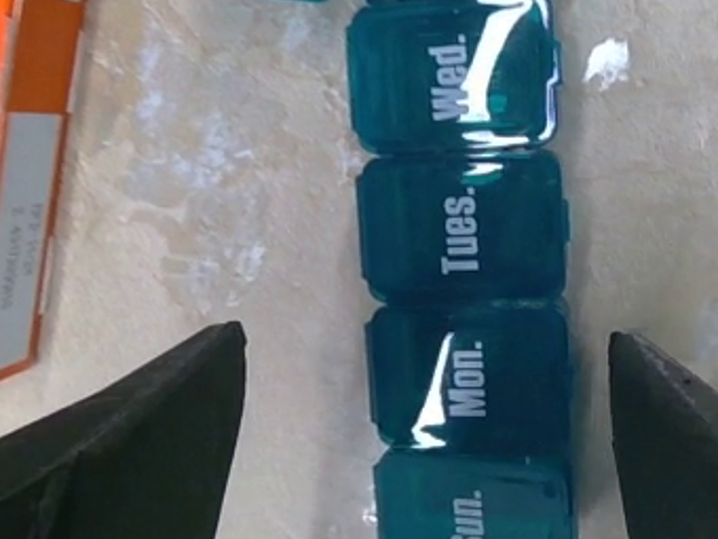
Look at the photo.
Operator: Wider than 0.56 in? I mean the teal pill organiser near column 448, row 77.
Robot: yes
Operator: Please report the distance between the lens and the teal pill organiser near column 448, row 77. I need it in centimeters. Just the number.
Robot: 15.2
